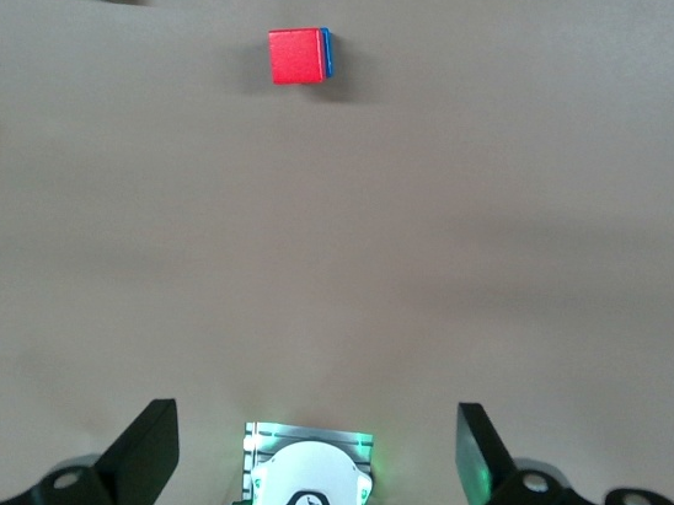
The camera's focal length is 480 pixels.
> Is it pixel (652, 157) or pixel (394, 435) that's farther from the camera?
The farther one is pixel (394, 435).
> Say how much deeper pixel (258, 455) sits than pixel (164, 127).
It's 0.170 meters farther away.
> What's the distance between pixel (394, 435) and pixel (122, 315)?
That's roughly 0.434 meters.
> Pixel (324, 214): more than 0.46 meters from the lens or not? Answer yes or no.
Yes
> What's the z-distance of pixel (325, 380) from the camera?
It's 0.696 meters away.
> distance from camera to pixel (122, 315)?
Somewhere near 0.675 meters.
